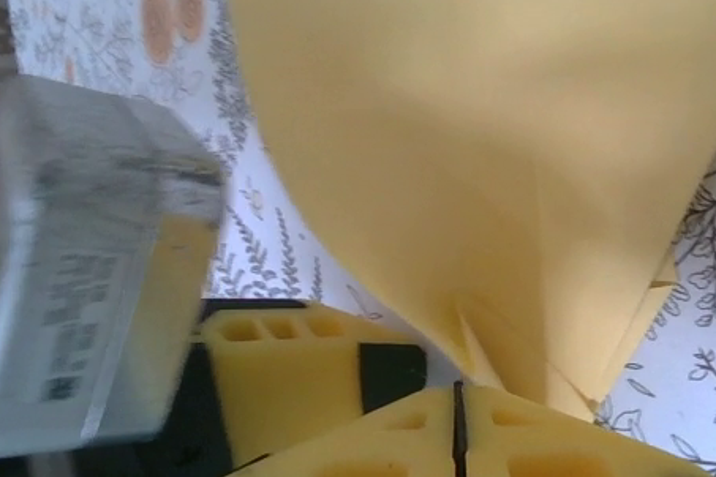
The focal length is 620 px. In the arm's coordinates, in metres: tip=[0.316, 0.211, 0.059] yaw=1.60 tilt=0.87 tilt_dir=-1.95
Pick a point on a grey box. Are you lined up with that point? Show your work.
Grey box: at (84, 275)
Spot straight below the gripper: (624, 333)
Offset right in the picture ≈ -0.023 m
Offset up in the picture ≈ 0.026 m
Picture right, in the arm's axes = (cos(yaw), sin(yaw)) = (cos(1.60), sin(1.60)) = (-0.029, 1.000)
Picture up, in the arm's axes = (-sin(yaw), cos(yaw)) = (-1.000, -0.029)
Move = offset right × picture right + offset up × picture up = -0.023 × (-0.029, 1.000) + 0.026 × (-1.000, -0.029) = (-0.025, -0.024) m
Target = tip + move = (0.316, 0.211) + (-0.025, -0.024) = (0.291, 0.187) m
Length of the move = √((-0.025)² + (-0.024)²) = 0.035 m
Lined up (within 0.02 m)? 0.035 ≥ 0.02, so no
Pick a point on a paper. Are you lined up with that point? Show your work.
Paper: at (478, 101)
Spot straight below the gripper: (624, 333)
Offset right in the picture ≈ -0.031 m
Offset up in the picture ≈ 0.047 m
Picture right, in the arm's axes = (cos(yaw), sin(yaw)) = (cos(1.60), sin(1.60)) = (-0.029, 1.000)
Picture up, in the arm's axes = (-sin(yaw), cos(yaw)) = (-1.000, -0.029)
Move = offset right × picture right + offset up × picture up = -0.031 × (-0.029, 1.000) + 0.047 × (-1.000, -0.029) = (-0.046, -0.032) m
Target = tip + move = (0.316, 0.211) + (-0.046, -0.032) = (0.270, 0.179) m
Length of the move = √((-0.046)² + (-0.032)²) = 0.056 m
Lined up (within 0.02 m)? 0.056 ≥ 0.02, so no
